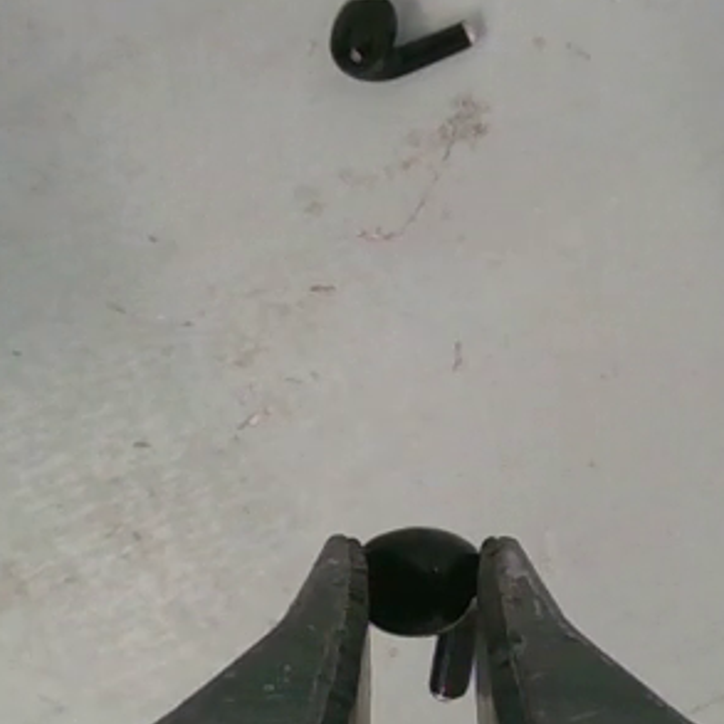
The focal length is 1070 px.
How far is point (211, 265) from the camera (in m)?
0.259
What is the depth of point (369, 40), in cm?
23.4
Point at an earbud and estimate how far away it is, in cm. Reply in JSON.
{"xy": [366, 55], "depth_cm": 23.5}
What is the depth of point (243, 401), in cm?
26.9
